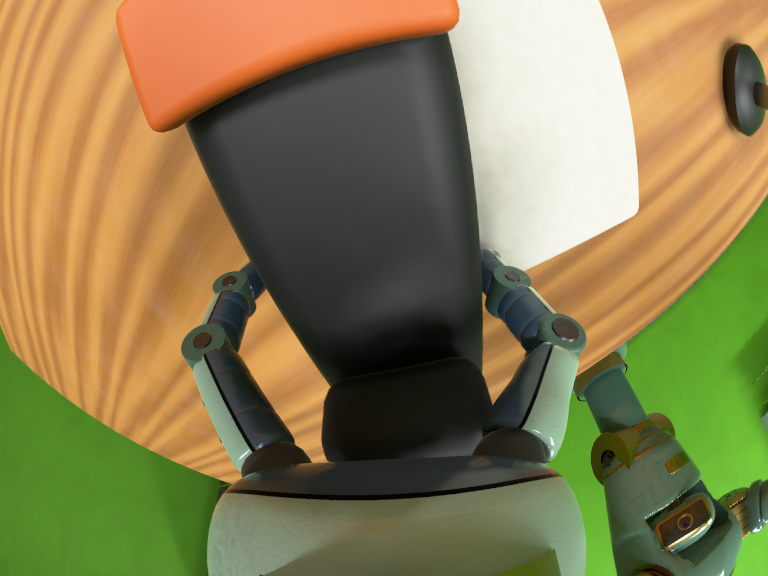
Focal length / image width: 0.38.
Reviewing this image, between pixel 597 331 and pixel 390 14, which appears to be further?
pixel 597 331

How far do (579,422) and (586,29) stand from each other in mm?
2559

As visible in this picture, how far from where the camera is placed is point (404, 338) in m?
0.073

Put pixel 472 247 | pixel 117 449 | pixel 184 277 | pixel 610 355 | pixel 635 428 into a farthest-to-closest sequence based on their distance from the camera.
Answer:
pixel 117 449 > pixel 610 355 > pixel 635 428 > pixel 184 277 > pixel 472 247

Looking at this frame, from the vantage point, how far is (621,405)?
356mm

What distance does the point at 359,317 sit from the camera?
0.221 ft

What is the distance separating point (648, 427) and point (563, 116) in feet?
1.730

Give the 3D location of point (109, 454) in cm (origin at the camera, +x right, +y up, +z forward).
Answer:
(-220.5, -133.8, 133.2)

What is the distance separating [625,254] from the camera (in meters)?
0.203

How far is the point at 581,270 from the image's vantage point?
0.212m

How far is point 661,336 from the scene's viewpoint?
1576 millimetres

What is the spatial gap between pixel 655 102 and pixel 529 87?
191 mm

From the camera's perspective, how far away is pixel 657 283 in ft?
0.752

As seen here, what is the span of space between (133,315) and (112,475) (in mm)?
2595

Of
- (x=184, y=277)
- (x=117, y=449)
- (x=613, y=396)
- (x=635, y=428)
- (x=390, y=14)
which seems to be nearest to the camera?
(x=390, y=14)

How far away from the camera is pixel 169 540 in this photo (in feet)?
4.101

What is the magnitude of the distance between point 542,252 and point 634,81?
0.175 m

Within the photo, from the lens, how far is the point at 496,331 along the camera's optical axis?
250 millimetres

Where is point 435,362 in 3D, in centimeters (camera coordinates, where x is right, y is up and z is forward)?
(1.4, -2.0, 7.4)

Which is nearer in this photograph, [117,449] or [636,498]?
[636,498]

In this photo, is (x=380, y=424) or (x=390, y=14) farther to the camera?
(x=380, y=424)

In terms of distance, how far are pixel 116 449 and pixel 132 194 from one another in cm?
273.8

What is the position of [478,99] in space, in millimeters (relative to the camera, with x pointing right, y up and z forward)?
(25, 49, 63)
